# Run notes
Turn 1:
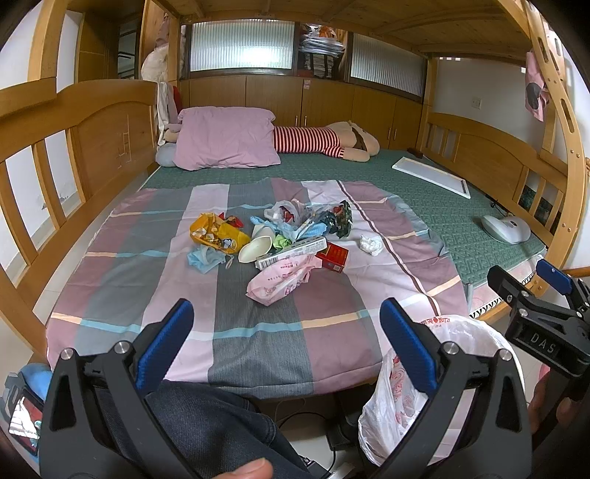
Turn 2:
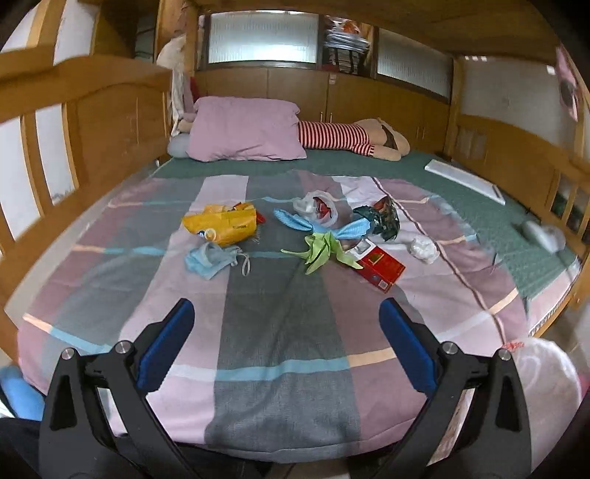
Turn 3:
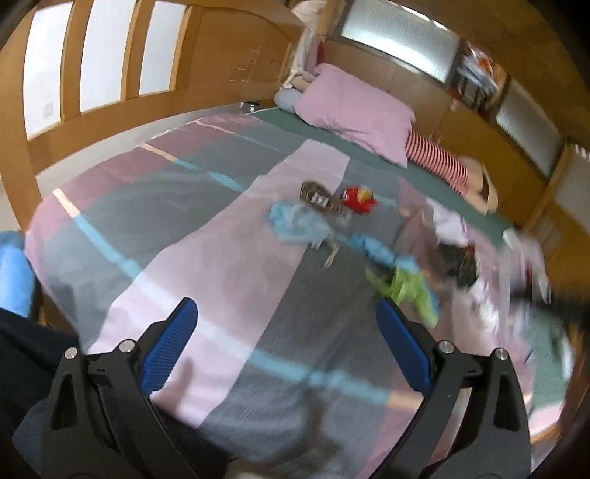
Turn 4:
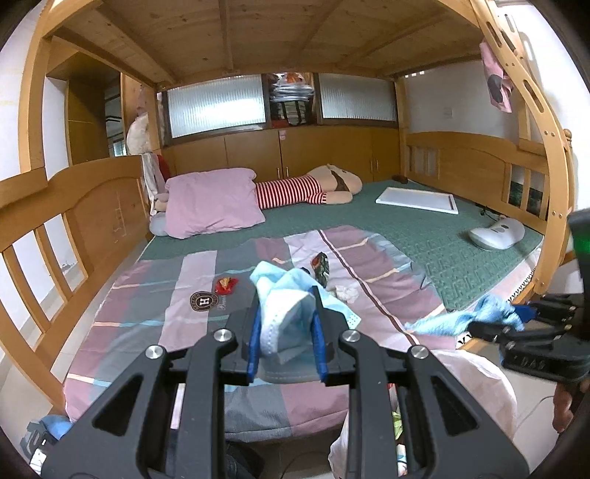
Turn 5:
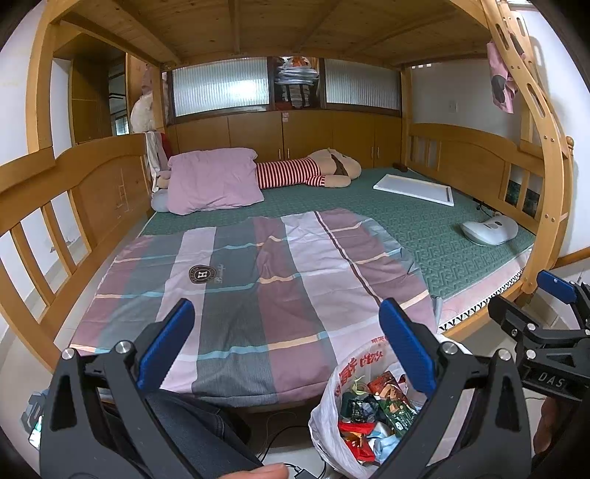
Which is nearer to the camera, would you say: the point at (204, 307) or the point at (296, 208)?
The point at (204, 307)
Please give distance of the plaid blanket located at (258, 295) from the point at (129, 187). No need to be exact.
845 mm
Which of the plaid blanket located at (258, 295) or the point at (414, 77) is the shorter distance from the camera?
The plaid blanket located at (258, 295)
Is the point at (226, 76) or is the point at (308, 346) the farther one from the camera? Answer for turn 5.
The point at (226, 76)
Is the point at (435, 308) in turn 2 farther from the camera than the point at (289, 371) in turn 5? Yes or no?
No
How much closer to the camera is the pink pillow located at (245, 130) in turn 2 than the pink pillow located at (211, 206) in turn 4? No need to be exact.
207 mm
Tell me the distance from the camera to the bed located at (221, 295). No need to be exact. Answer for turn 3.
205 mm
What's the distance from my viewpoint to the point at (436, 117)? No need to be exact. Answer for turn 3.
1004 mm
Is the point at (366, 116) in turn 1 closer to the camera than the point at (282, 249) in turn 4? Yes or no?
No
